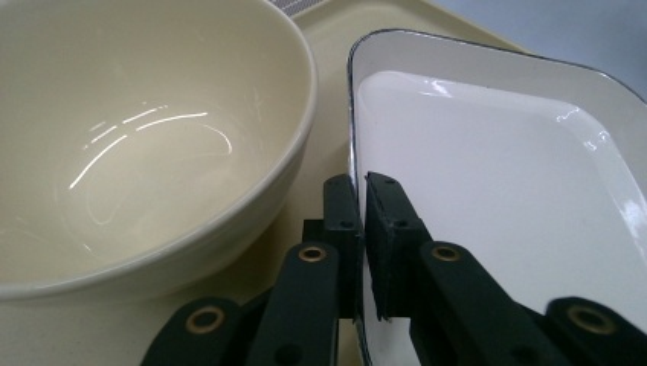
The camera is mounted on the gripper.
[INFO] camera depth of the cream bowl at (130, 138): 161 millimeters.
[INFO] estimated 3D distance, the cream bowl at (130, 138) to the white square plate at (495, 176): 174 millimeters.
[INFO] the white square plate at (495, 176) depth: 149 millimeters.
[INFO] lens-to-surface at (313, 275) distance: 62 millimeters.
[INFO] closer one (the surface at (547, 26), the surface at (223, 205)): The surface at (223, 205).
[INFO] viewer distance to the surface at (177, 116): 170 millimeters.
